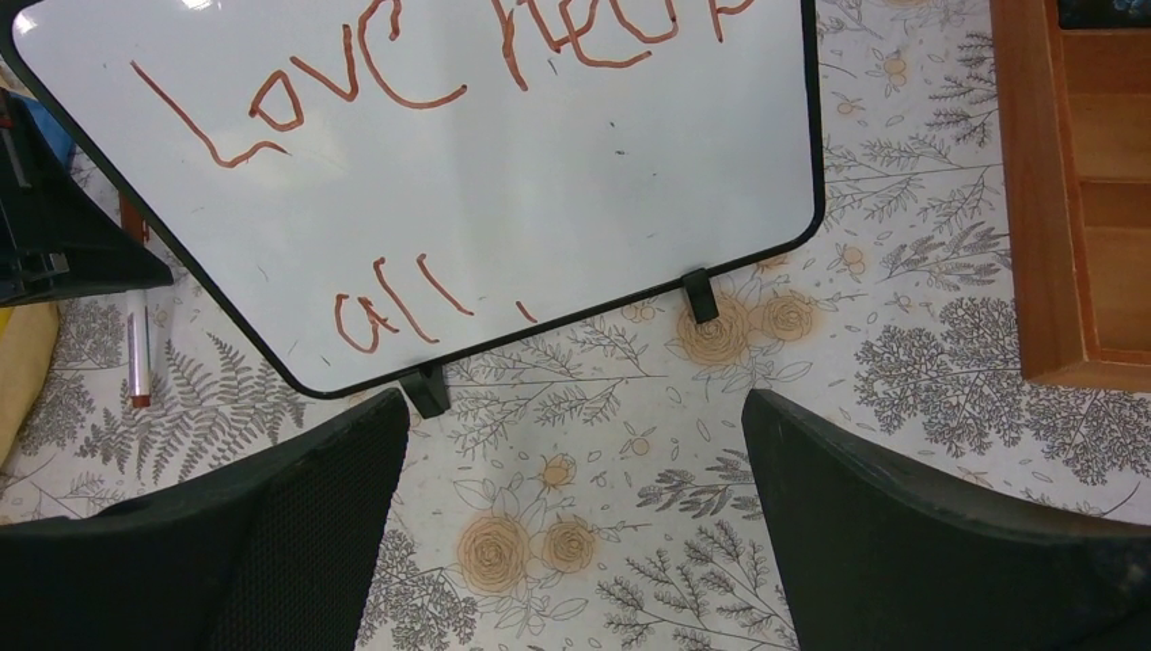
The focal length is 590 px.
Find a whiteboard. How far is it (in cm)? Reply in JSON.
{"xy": [570, 204], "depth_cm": 27.6}
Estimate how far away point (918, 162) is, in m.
0.338
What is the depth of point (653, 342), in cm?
33.3
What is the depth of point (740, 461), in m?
0.308
